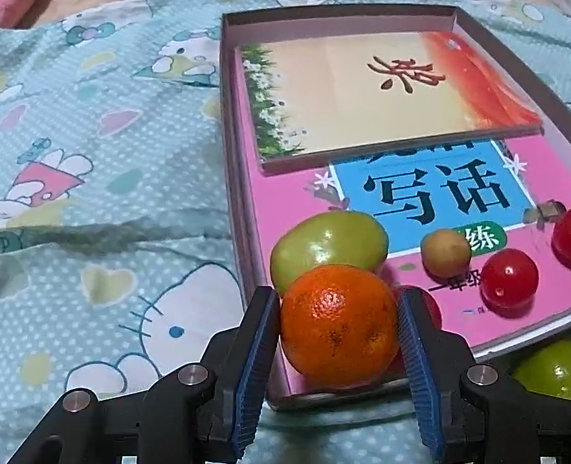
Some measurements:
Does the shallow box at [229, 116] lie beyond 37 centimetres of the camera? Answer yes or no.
no

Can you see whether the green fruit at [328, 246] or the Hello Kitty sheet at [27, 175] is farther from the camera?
I think the Hello Kitty sheet.

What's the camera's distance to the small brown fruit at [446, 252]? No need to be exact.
Roughly 17 centimetres from the viewpoint.

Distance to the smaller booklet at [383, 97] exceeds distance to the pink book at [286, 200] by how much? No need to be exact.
Around 4 centimetres, I think.

